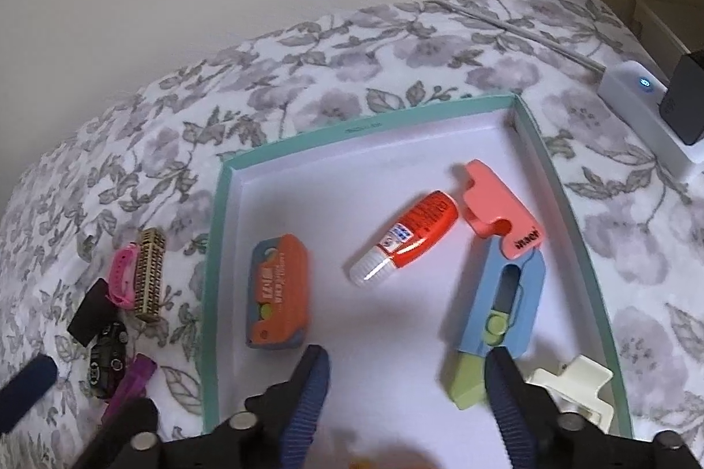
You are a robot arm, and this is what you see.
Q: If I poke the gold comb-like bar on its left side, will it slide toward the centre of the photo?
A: Yes
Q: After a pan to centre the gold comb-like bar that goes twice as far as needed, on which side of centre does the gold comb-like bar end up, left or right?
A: Right
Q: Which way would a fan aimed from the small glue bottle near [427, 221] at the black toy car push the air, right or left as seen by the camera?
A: Left
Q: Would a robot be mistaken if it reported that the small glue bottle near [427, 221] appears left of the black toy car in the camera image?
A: Yes
